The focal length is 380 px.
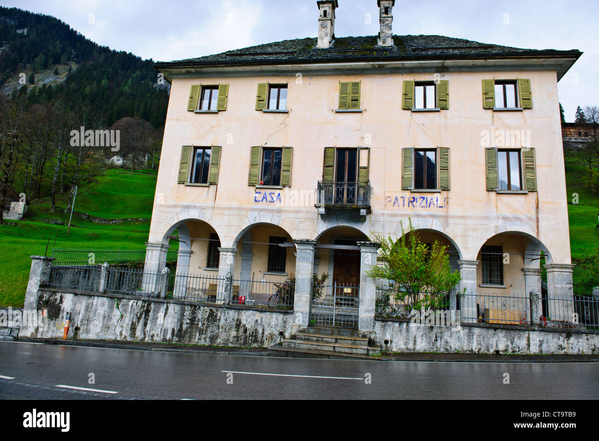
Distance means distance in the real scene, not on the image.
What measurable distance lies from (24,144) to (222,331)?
40004 mm

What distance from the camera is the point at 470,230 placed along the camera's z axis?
16.2 meters

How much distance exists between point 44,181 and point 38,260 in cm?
3202

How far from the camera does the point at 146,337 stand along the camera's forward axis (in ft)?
45.8

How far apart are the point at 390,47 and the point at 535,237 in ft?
37.2

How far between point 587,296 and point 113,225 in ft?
128

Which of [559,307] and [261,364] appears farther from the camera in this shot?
[559,307]

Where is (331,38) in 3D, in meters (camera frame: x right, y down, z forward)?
(1.78, -10.08, 21.14)

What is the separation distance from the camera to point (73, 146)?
4238cm

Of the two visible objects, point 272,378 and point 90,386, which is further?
point 272,378

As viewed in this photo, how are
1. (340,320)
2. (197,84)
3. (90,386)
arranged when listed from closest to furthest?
(90,386) < (340,320) < (197,84)

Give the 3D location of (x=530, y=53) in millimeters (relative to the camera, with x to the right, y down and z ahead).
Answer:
(9995, -7219, 16516)

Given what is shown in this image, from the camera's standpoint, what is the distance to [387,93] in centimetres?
1798

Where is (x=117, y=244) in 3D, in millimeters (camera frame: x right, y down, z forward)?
(-13006, 1731, 27266)

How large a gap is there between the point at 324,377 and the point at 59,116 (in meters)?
47.4

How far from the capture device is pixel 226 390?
21.7 feet

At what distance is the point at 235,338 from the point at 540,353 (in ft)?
32.6

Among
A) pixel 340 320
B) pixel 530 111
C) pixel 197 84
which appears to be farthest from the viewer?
pixel 197 84

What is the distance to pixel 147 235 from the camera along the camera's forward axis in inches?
1340

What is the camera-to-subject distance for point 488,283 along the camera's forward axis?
18.1 meters

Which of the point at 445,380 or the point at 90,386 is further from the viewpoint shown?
the point at 445,380

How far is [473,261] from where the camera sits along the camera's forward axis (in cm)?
1576

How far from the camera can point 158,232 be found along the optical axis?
18.3m
